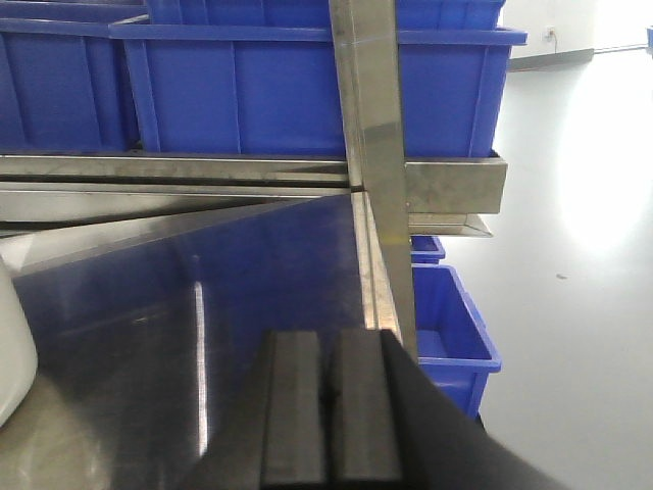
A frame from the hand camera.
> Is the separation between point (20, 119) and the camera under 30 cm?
Nope
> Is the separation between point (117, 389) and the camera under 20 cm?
Nope
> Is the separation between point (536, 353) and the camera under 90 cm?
Nope
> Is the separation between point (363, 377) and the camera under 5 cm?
Nope
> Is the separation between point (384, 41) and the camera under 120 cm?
Yep
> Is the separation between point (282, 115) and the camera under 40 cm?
Nope
